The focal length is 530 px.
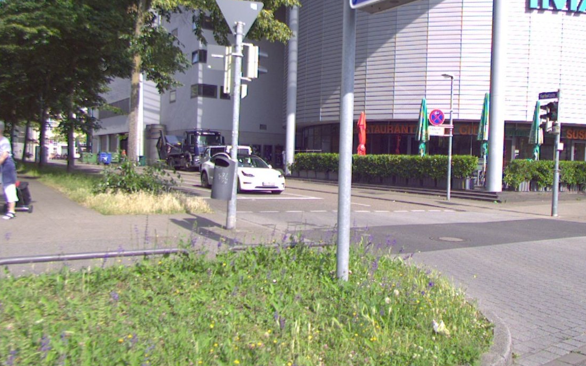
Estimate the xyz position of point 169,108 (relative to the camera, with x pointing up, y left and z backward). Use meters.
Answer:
(7.16, 12.23, -53.55)

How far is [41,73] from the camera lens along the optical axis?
2926cm

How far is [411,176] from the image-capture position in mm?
23686

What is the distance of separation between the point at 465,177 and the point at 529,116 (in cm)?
629

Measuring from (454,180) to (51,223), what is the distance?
54.7 ft

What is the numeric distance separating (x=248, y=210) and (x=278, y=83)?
39.9 m

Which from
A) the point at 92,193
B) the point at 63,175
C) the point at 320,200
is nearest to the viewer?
the point at 92,193

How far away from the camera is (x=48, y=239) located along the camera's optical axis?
7856 millimetres

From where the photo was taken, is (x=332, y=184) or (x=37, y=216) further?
(x=332, y=184)

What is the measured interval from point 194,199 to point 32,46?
1293cm

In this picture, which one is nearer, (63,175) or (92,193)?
(92,193)

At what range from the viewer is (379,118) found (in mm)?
30774

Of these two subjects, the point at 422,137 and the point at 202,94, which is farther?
the point at 202,94

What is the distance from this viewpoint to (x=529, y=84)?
2796cm

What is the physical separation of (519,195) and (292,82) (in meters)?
17.8

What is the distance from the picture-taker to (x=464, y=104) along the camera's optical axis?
93.7ft

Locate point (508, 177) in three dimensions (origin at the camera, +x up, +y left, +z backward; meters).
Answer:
(0.22, -8.63, -20.40)

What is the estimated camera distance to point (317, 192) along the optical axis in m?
22.2

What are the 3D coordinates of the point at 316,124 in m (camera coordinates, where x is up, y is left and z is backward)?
(4.03, -1.72, -37.61)

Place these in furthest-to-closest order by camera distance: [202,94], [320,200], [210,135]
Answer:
1. [202,94]
2. [210,135]
3. [320,200]

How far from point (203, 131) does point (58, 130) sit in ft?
68.5

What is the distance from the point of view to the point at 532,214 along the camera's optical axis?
1494 centimetres

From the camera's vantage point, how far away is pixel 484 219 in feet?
43.7
